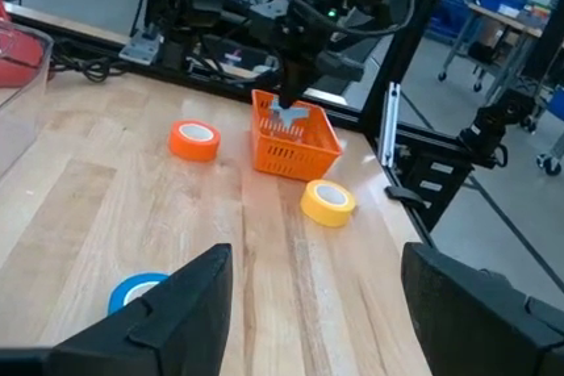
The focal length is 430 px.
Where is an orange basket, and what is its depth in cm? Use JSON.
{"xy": [297, 150], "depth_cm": 52.5}
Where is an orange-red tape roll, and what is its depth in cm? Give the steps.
Pixel: (196, 138)
Edge pixels: (170, 136), (219, 145)
Span in the image = √((219 - 170)² + (145 - 136)²) = 50 px
True span ≈ 6.0 cm
Depth = focal length · true span / span in the image = 430 · 6.0 / 50 = 51.6 cm
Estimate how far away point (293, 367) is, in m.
0.315
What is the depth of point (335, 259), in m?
0.440
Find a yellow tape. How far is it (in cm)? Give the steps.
Pixel: (328, 204)
Edge pixels: (305, 192), (350, 215)
Span in the image = √((350 - 305)² + (215 - 192)²) = 51 px
True span ≈ 5.7 cm
Depth = focal length · true span / span in the image = 430 · 5.7 / 51 = 48.1 cm
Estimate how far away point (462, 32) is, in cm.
456.7
